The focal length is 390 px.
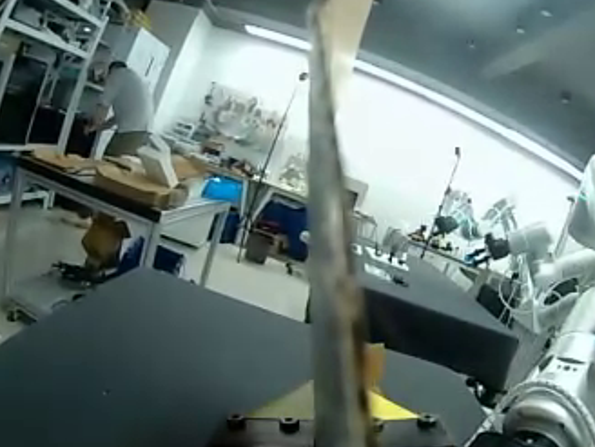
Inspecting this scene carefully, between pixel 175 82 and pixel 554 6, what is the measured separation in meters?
3.983

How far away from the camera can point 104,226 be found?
1.846 m

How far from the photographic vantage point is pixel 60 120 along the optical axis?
2741 millimetres

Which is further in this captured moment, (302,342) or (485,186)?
(485,186)

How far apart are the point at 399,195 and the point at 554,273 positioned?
345.3cm

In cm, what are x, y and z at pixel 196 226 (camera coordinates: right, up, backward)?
(-99.4, -2.0, -367.4)

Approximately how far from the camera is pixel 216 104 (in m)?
4.621

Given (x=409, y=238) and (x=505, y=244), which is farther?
(x=409, y=238)

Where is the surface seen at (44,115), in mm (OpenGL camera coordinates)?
(-2075, 903, -2523)

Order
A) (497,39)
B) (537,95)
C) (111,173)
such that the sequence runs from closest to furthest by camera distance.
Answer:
(111,173) < (497,39) < (537,95)

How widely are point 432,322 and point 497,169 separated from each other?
425.5 cm

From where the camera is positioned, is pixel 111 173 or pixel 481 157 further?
pixel 481 157

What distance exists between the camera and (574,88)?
3.449 m

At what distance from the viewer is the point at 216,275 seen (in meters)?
3.042

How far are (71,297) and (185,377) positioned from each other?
156.8 centimetres

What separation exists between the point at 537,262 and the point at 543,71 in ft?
11.521

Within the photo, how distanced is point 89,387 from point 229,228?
152.69 inches

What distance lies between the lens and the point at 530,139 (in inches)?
169.53

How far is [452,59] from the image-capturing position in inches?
161.66

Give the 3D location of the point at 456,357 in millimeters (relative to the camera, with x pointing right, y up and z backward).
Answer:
(536, -452, -1158)

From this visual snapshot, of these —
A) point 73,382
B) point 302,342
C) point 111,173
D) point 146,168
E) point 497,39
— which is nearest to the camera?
point 73,382

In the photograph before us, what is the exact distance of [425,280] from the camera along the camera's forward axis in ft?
5.274

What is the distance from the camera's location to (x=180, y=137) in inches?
177.18
